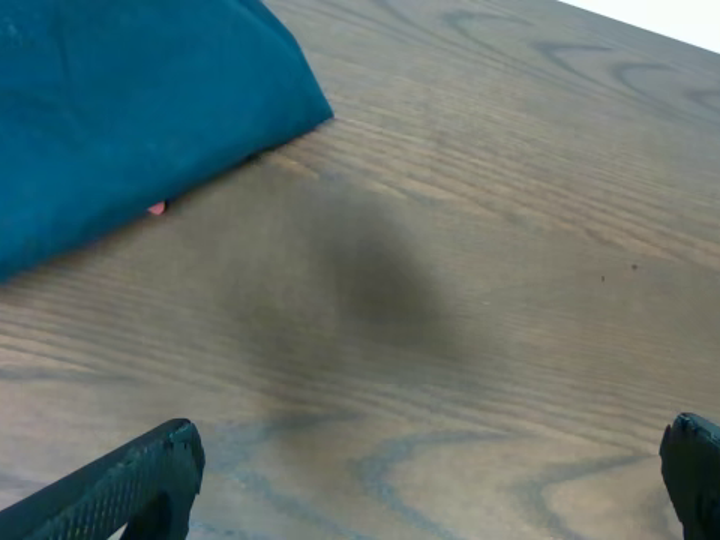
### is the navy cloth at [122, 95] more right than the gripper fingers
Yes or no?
no

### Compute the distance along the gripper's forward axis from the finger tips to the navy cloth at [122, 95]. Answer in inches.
9.7 inches

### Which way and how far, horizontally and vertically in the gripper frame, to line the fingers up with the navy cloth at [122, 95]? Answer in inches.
7.6 inches to the left, 1.5 inches up

